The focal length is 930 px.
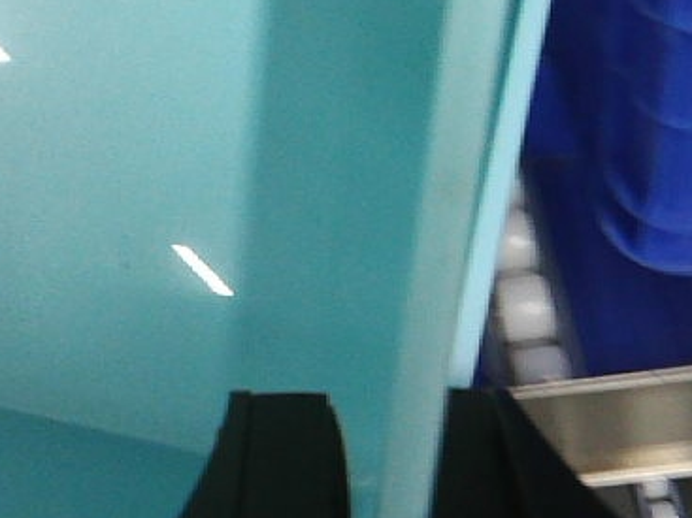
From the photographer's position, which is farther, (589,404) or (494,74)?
(589,404)

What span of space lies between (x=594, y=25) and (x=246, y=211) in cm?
22.1

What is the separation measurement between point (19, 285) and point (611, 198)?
272 millimetres

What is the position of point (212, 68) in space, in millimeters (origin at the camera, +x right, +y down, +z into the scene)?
(-30, -43, 207)

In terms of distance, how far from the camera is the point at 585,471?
428mm

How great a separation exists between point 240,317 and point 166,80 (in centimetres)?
6.4

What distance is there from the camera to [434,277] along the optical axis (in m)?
0.092

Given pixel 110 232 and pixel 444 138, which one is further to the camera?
pixel 110 232

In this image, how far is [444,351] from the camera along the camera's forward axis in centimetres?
9.1

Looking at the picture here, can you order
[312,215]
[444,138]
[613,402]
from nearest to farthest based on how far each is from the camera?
[444,138] → [312,215] → [613,402]

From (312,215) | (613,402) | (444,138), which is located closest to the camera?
(444,138)

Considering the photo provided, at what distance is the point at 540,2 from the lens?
0.449 feet

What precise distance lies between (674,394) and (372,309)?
240mm

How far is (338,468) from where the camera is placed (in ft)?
0.310

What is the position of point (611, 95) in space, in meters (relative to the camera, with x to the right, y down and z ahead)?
(0.109, -0.067, 0.378)

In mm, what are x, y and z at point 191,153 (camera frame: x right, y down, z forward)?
(-36, -24, 215)

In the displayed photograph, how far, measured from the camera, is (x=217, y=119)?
212 mm

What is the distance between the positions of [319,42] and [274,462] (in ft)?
0.415

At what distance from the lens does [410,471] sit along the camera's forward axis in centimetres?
8.7

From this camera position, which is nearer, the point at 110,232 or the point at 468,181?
the point at 468,181

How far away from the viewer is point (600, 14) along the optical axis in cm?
36.9

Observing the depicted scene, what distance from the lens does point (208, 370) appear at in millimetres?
243
